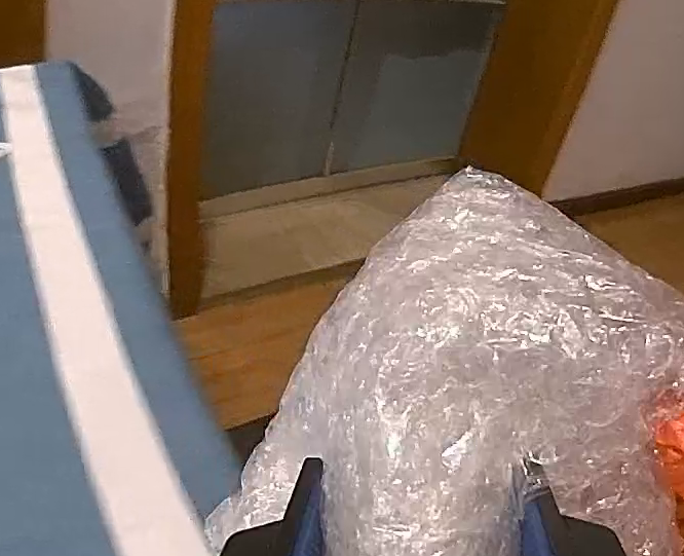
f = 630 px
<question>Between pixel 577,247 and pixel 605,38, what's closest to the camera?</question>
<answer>pixel 577,247</answer>
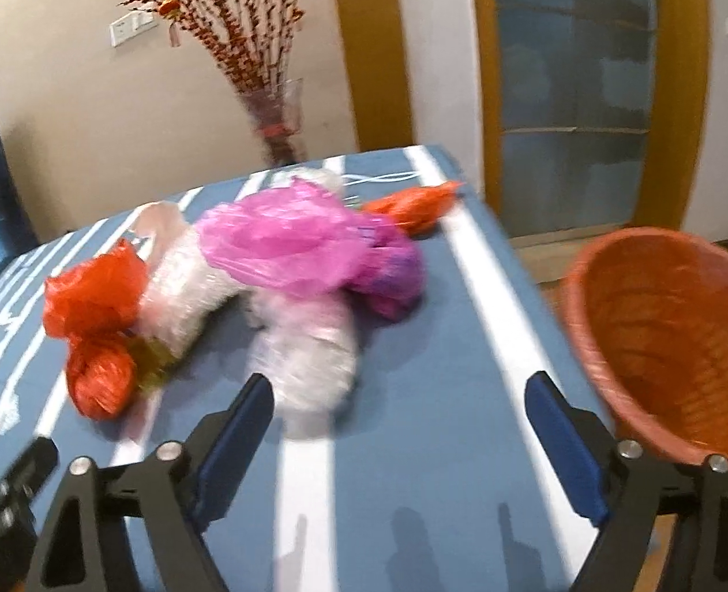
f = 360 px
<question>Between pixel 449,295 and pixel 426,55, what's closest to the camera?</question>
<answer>pixel 449,295</answer>
